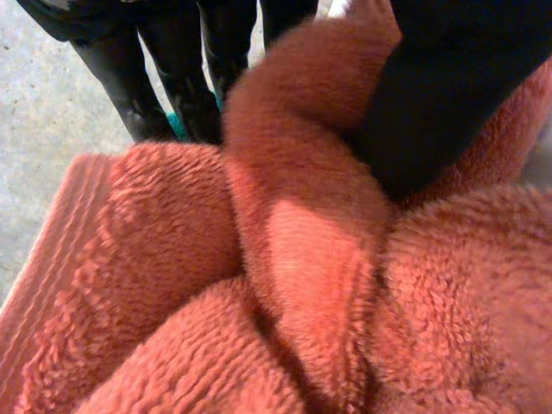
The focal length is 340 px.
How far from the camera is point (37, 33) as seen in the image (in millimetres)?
428

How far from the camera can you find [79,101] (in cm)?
44.8

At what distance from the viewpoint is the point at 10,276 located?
1.465 ft

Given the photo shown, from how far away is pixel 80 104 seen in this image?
44.8cm

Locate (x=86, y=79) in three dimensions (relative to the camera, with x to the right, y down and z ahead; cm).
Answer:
(-25.3, -17.4, 44.7)

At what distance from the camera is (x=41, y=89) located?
1.426ft

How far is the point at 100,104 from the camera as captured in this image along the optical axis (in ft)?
1.49

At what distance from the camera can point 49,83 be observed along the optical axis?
1.432ft

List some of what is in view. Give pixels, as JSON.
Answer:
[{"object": "orange towel", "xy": [285, 285]}]

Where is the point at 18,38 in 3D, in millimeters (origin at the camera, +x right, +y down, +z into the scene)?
(-325, -216, 423)

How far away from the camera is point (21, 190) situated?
44.0 cm
